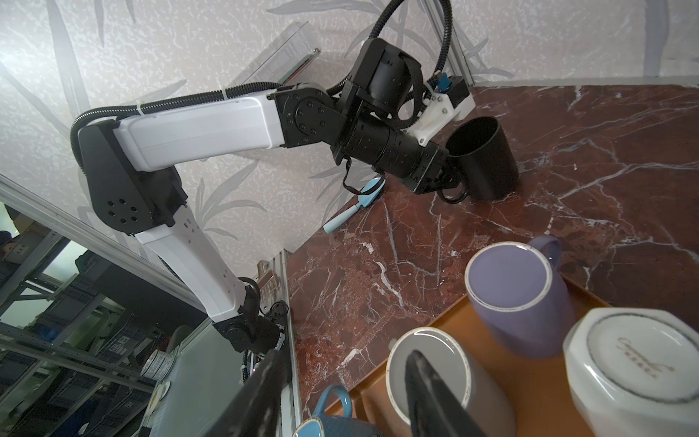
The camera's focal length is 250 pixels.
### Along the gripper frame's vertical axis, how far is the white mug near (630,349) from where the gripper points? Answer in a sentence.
The TCP, moving up or down in the gripper frame to center on the white mug near (630,349), needs to go 4.6 cm down.

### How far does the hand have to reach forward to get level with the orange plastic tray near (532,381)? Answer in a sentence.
In the gripper's forward direction, the gap from the tips to the orange plastic tray measures 8.9 cm.

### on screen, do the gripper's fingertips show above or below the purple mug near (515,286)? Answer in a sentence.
The gripper's fingertips appear below the purple mug near (515,286) in the picture.

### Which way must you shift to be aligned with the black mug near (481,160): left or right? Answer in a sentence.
To line up with the black mug near (481,160), the gripper must shift right.

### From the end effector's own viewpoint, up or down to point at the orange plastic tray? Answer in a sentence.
To line up on the orange plastic tray, the camera view shows the gripper should go down.

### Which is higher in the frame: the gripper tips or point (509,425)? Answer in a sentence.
In the frame, the gripper tips appear higher than point (509,425).

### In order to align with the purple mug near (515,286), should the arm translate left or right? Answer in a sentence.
To reach the purple mug near (515,286), the hand has to go right.

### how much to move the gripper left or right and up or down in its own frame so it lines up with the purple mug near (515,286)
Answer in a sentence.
Aligning the claw with the purple mug near (515,286) in the gripper frame takes 16.7 cm right and 6.8 cm down.

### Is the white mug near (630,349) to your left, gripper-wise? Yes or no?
No

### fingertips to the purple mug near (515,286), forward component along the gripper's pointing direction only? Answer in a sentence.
To be level with the purple mug near (515,286), the gripper must still advance 11.7 cm.

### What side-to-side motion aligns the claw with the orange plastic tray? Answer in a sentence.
Lining my fingers up with the orange plastic tray takes a sideways move of 19.7 cm right.

